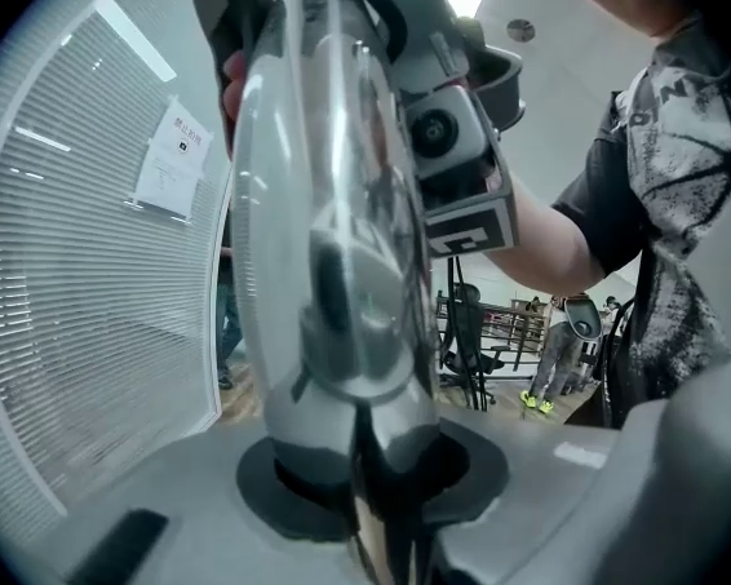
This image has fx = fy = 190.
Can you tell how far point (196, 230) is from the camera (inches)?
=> approximately 31.0 inches
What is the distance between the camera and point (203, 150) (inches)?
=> approximately 26.2 inches
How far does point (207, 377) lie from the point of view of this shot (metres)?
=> approximately 0.951 metres
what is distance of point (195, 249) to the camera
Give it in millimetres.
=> approximately 807 millimetres
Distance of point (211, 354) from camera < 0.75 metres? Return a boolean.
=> false
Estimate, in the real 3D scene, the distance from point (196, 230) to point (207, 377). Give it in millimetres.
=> approximately 883 millimetres
